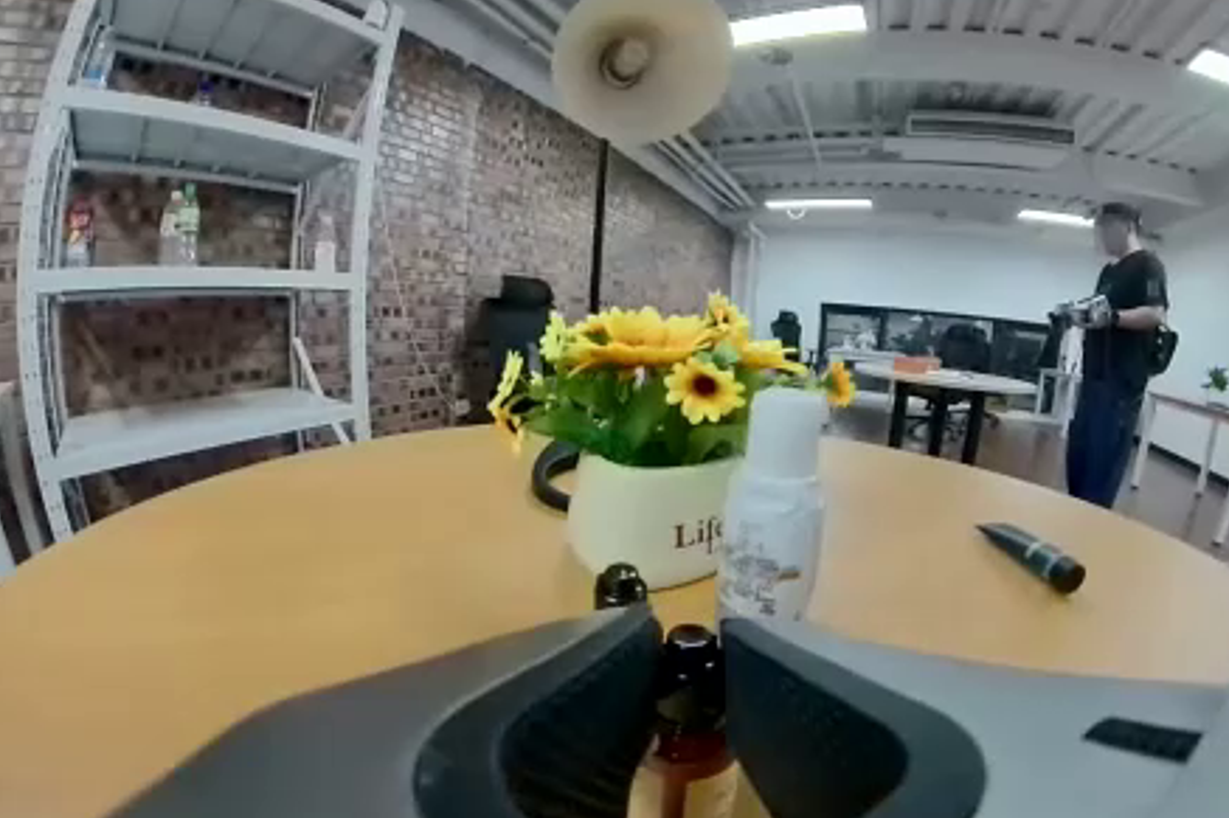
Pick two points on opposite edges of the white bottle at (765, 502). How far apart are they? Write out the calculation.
Actual size ≈ 3.5 cm
Endpoints: (727, 499), (822, 508)
Apparent size = √((822 - 727)² + (508 - 499)²) = 95 px
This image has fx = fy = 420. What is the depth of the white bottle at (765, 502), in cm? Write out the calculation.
Depth = focal length · actual size / apparent size = 420 · 3.5 / 95 = 15.5 cm
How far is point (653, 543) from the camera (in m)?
0.243
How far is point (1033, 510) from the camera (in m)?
0.377
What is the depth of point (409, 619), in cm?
19.6
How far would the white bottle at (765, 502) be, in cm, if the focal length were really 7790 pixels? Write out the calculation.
Depth = focal length · actual size / apparent size = 7790 · 3.5 / 95 = 287.0 cm
